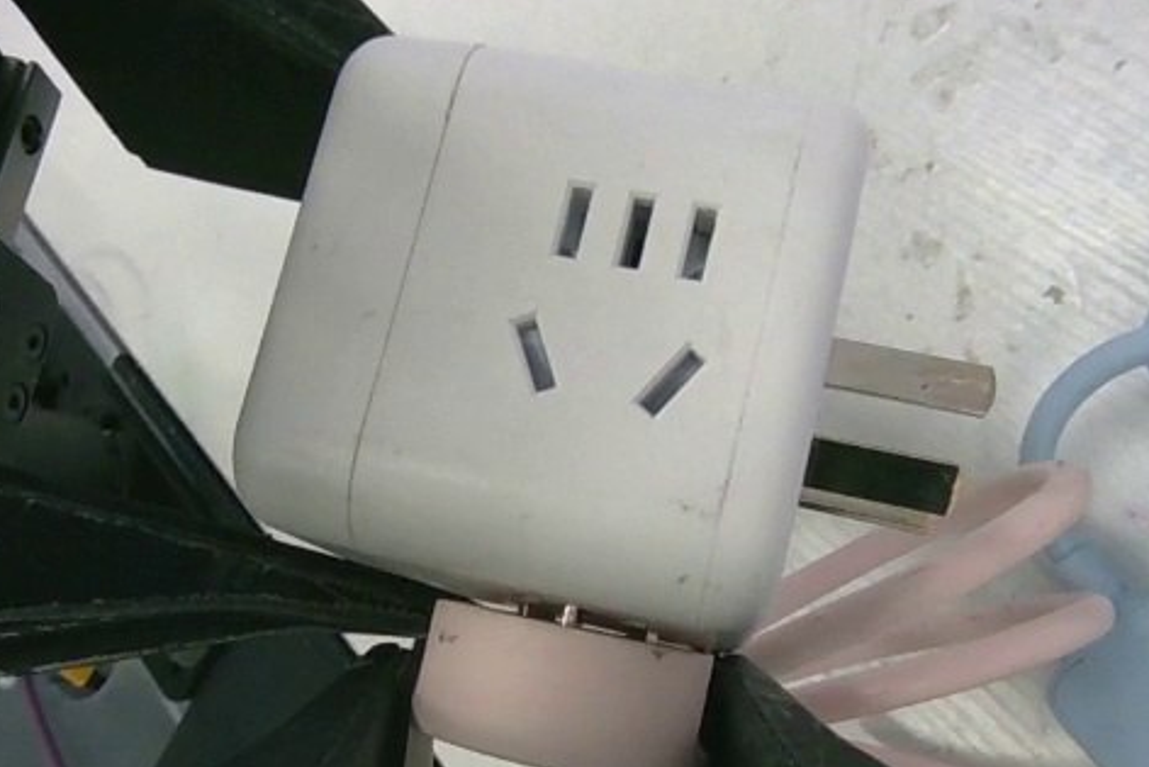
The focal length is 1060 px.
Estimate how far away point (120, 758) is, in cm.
45.6
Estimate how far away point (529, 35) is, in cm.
33.1
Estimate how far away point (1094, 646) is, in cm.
21.3
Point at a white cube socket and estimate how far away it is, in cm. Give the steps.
Location: (524, 427)
Opposite edges: (286, 269), (818, 389)
Size in the image = sqrt((818 - 286)**2 + (389 - 269)**2) = 545 px
Actual size ~ 5.8 cm
Depth = focal length * actual size / size in the image = 1060 * 5.8 / 545 = 11.3 cm
